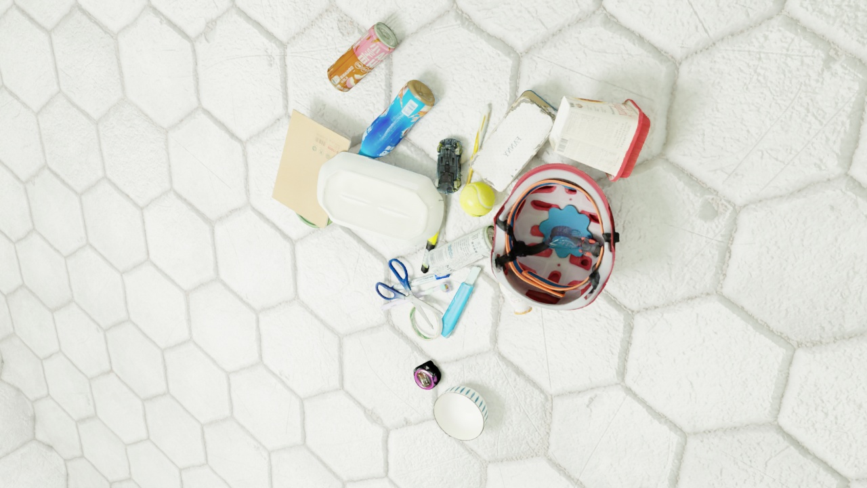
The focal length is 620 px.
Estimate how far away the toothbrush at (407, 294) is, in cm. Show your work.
Edge pixels: (375, 287), (449, 288)
Physical span across the view ≈ 15.6 cm
Span in pixels = √((449 - 375)² + (288 - 287)²) = 74 px
Distance = focal length · physical span / span in pixels = 620 · 15.6 / 74 = 130.7 cm
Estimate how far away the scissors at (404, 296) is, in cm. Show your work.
Edge pixels: (387, 263), (441, 331)
Physical span across the view ≈ 18.1 cm
Span in pixels = √((441 - 387)² + (331 - 263)²) = 87 px
Distance = focal length · physical span / span in pixels = 620 · 18.1 / 87 = 129.0 cm
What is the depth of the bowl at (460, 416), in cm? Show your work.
Edge pixels: (460, 385), (460, 440)
Physical span across the view ≈ 11.7 cm
Span in pixels = 440 - 385 = 55 px
Distance = focal length · physical span / span in pixels = 620 · 11.7 / 55 = 131.9 cm
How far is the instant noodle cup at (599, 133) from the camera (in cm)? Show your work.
Edge pixels: (556, 113), (641, 149)
Physical span across the view ≈ 14.5 cm
Span in pixels = √((641 - 556)² + (149 - 113)²) = 92 px
Distance = focal length · physical span / span in pixels = 620 · 14.5 / 92 = 97.7 cm
